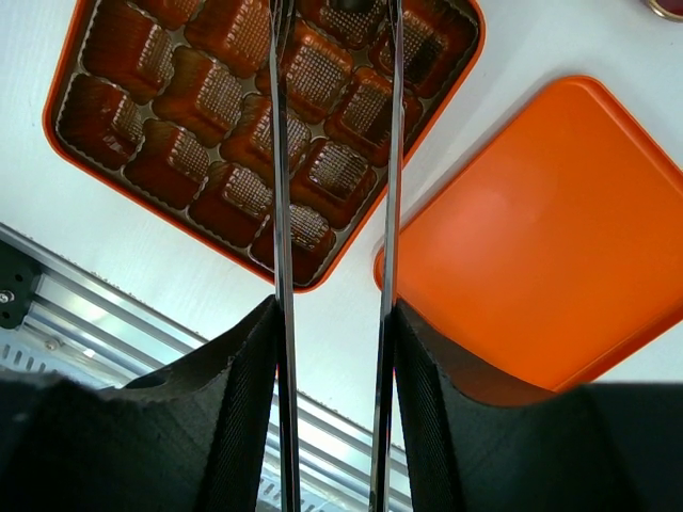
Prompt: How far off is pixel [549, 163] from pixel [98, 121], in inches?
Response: 11.2

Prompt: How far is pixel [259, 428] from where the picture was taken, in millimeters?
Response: 103

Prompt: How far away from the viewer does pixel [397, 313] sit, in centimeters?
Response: 12.8

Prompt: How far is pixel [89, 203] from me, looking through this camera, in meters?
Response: 0.305

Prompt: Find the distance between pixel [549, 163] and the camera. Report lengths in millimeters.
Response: 264

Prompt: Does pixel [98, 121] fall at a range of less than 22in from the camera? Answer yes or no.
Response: Yes

